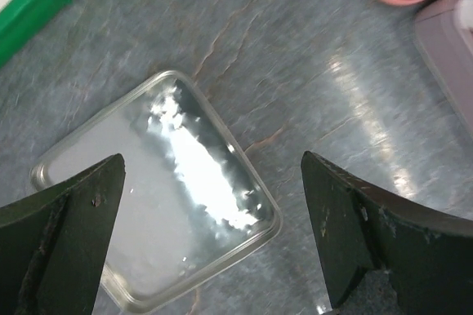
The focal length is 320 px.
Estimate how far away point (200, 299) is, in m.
0.318
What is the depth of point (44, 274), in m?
0.080
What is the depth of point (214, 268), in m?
0.313
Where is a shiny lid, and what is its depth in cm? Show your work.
Location: (171, 201)
Edge pixels: (99, 111), (211, 276)
Size in pixels = sqrt((211 - 99)**2 + (276 - 111)**2) = 199 px
Physical size ~ 19.4 cm
Depth = focal length * physical size / size in pixels = 320 * 19.4 / 199 = 31.2 cm
